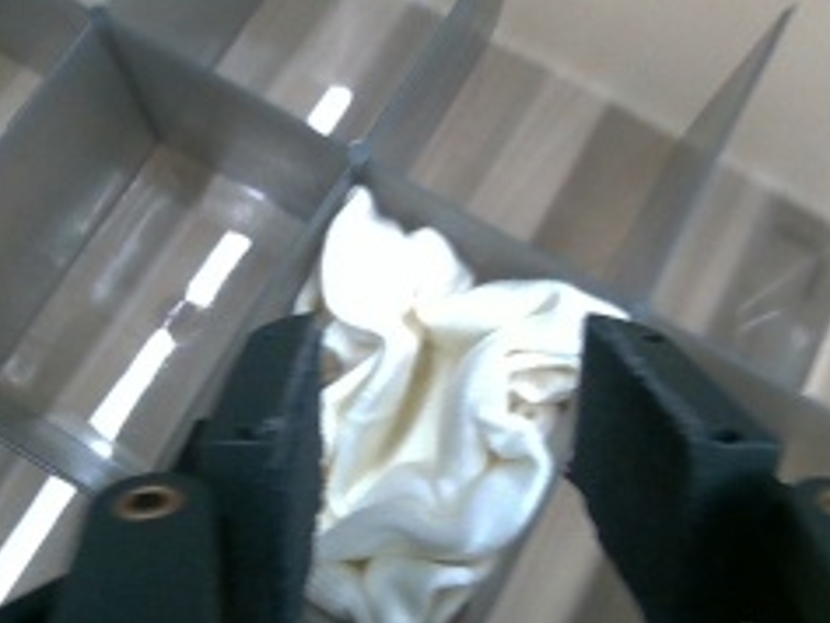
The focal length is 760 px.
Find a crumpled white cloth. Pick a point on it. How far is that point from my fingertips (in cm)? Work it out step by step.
Where the fingertips would meet: pixel (450, 376), depth ≈ 11.4 cm
Crumpled white cloth: pixel (432, 467), depth ≈ 14.4 cm
Forward = object depth − fingertip depth = 14.4 − 11.4 = 3.0 cm
Right of the fingertips ≈ -0.1 cm
Down from the fingertips ≈ 1.9 cm
Distance = √(forward² + right² + down²) = √(3.0² + (-0.1)² + 1.9²) = 3.6 cm
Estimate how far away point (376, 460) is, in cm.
14.8
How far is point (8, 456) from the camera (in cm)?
17.6
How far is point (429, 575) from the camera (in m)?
0.132
